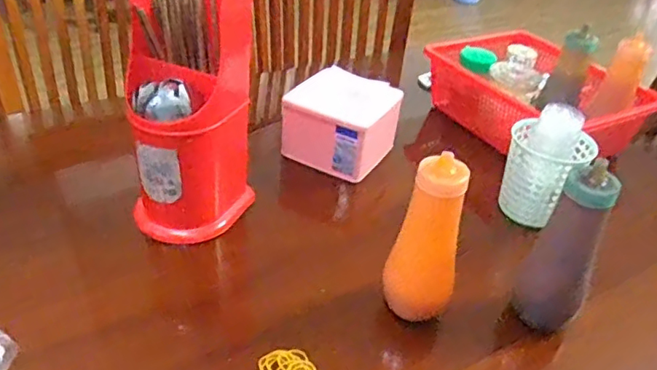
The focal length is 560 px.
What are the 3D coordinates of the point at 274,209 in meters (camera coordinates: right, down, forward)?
(-0.080, 0.036, 0.821)

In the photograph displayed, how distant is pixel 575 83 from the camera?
2.678 feet

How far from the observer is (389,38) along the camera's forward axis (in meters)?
1.130

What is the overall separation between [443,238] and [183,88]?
287 millimetres

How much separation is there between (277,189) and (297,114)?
0.133m

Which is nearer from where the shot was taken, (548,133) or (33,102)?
(548,133)

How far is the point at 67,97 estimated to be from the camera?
3.281ft

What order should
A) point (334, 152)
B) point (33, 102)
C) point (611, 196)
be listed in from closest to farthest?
point (611, 196)
point (334, 152)
point (33, 102)

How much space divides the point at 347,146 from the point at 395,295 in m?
0.230

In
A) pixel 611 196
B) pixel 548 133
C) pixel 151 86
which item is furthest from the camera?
pixel 548 133

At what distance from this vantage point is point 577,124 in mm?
646

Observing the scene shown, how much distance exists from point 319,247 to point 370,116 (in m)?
0.224

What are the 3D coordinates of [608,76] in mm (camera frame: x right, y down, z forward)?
(395, -153, 789)

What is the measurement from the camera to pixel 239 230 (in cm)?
81.7

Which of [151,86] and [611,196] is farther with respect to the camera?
[151,86]

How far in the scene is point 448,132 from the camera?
3.051ft

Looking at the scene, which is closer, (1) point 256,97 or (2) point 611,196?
(2) point 611,196

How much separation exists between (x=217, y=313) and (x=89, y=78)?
0.505m

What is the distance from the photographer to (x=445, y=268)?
0.524m

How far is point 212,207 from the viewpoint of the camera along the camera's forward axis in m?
0.646

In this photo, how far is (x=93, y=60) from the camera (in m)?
1.000

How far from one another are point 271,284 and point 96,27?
553 mm

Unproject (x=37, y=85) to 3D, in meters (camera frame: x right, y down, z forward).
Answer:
(-0.502, -0.171, 0.964)
